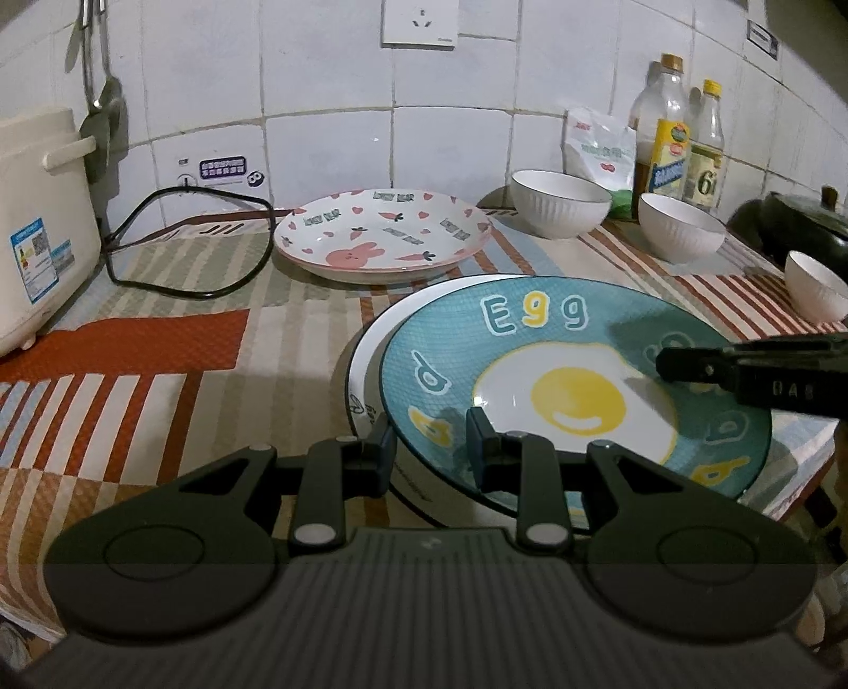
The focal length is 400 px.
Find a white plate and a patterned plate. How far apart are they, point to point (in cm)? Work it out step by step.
White plate: at (375, 235), depth ≈ 38.5 cm
Patterned plate: at (557, 357), depth ≈ 21.8 cm
Gap in the image plane ≈ 16.7 cm
Depth gap = 38.5 - 21.8 = 16.7 cm
Total distance = √(gap in the image plane² + depth gap²) = √(16.7² + 16.7²) = 23.6 cm
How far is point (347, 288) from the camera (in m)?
0.316
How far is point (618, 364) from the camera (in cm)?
20.9
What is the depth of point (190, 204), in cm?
41.3
